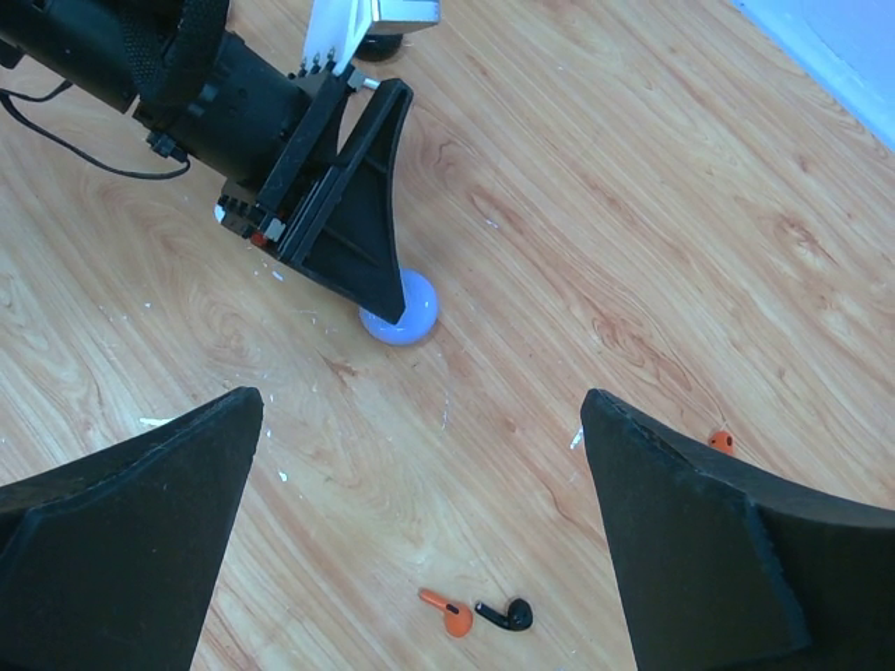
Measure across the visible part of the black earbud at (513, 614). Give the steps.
True span: about 2.6 cm
Opposite edges: (485, 618), (531, 613)
Span in the image = sqrt((531 - 485)^2 + (618 - 613)^2) = 46 px
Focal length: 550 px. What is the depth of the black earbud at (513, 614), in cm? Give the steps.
Depth = focal length * true span / span in the image = 550 * 2.6 / 46 = 31.1 cm
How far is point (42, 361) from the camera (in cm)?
30.9
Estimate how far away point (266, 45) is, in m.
0.402
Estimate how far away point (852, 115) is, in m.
0.491
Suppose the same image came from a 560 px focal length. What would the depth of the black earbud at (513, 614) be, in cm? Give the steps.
Depth = focal length * true span / span in the image = 560 * 2.6 / 46 = 31.7 cm
